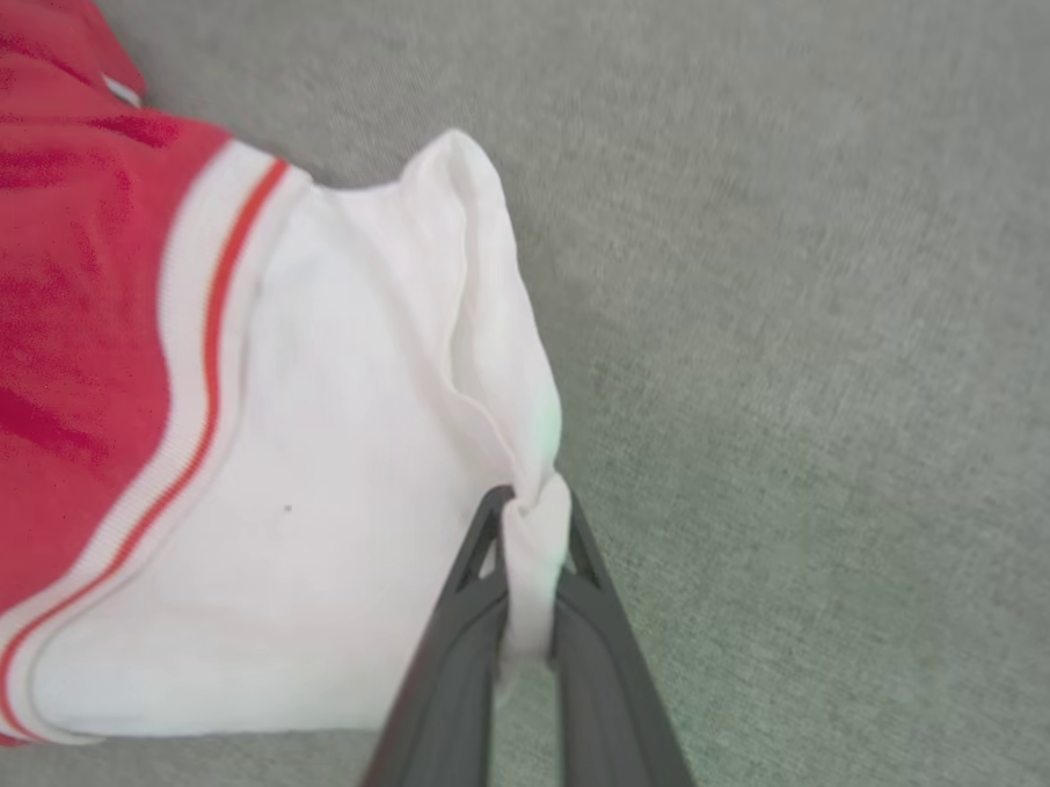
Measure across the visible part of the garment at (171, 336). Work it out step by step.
Actual size ≈ 14.0 cm
Opposite edges: (171, 116), (171, 734)
Size in the image = 734 − 116 = 618 px
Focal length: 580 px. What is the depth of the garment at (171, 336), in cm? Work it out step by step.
Depth = focal length × actual size / size in the image = 580 × 14.0 / 618 = 13.1 cm
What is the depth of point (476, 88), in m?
0.156
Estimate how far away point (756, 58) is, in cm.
16.0
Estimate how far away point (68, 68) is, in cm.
14.2
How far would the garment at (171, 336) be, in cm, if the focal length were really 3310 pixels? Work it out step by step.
Depth = focal length × actual size / size in the image = 3310 × 14.0 / 618 = 75.0 cm
